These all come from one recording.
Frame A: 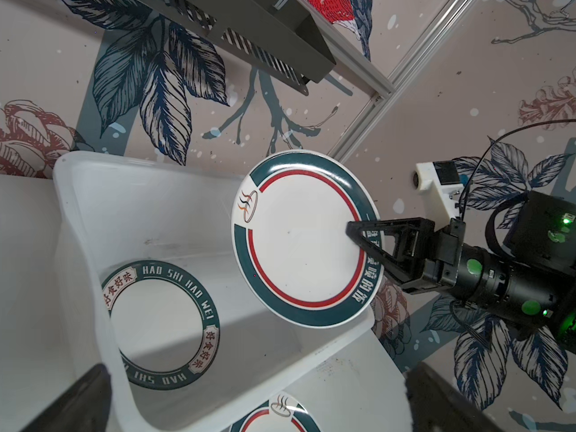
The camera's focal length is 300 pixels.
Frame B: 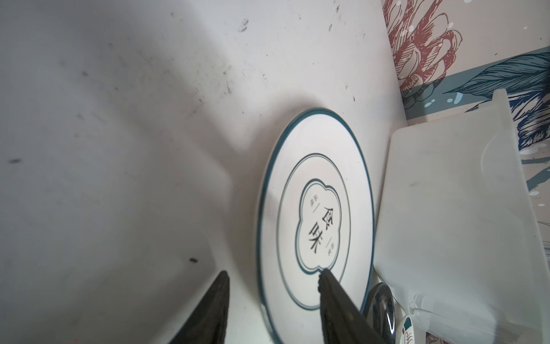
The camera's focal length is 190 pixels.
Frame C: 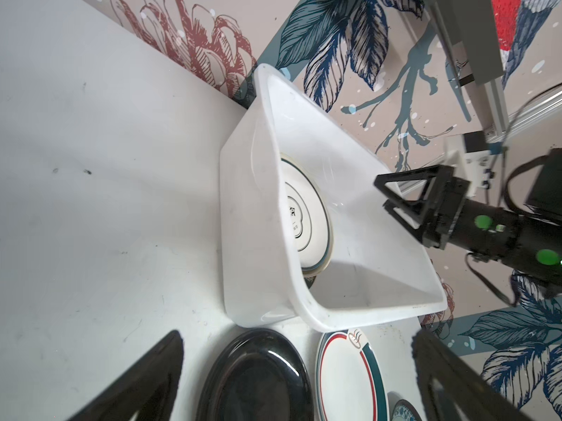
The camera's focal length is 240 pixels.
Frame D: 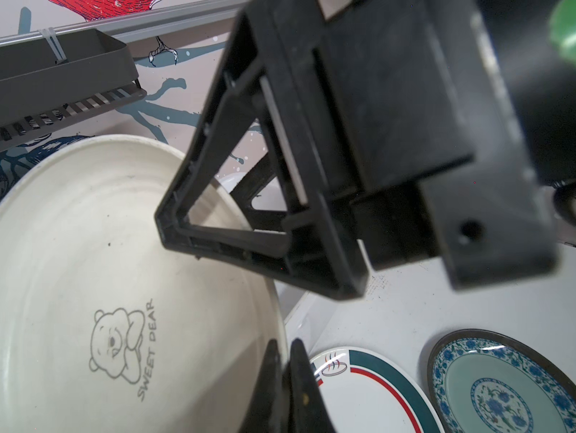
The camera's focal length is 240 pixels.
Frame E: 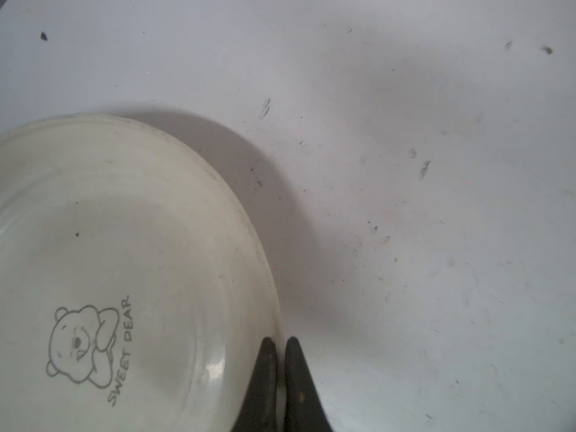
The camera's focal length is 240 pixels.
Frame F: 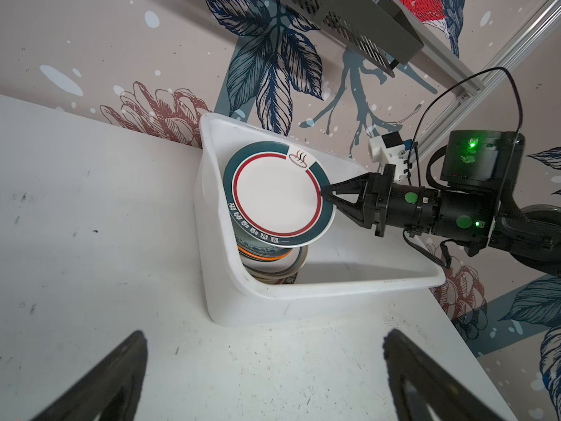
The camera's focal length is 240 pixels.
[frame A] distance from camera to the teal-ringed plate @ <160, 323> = 416 mm
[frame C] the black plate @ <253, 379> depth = 272 mm
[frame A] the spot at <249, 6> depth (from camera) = 305 mm
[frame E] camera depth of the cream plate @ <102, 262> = 126 mm
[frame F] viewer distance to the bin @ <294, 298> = 244 mm
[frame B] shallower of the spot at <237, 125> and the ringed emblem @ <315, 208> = The spot at <237, 125>
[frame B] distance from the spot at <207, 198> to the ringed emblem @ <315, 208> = 94 mm
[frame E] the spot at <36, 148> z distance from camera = 124 mm
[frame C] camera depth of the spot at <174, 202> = 308 mm
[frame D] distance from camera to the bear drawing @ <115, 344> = 123 mm
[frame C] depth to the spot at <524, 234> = 229 mm
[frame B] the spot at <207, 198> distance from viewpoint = 100 mm
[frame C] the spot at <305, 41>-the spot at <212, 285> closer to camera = The spot at <212, 285>
